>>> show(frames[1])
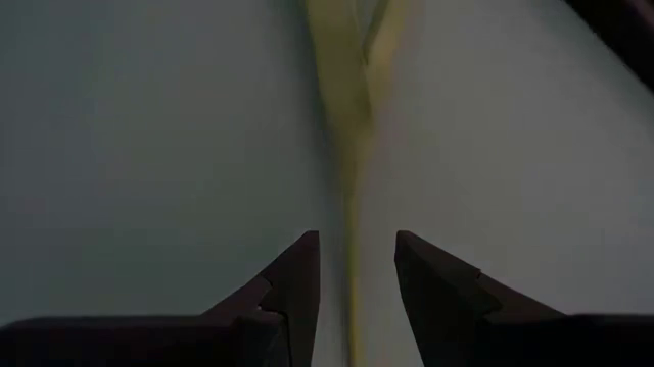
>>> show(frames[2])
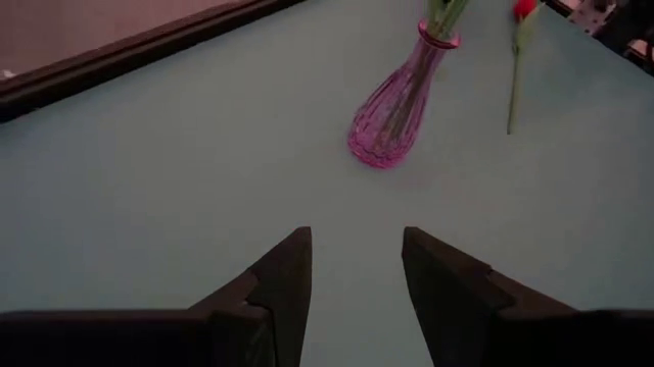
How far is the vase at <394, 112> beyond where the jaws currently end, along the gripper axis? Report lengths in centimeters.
21.4
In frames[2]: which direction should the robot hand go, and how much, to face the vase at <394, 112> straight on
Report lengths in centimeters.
right 4.9; up 1.5
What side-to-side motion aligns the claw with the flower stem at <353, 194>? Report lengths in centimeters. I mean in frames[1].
left 0.1
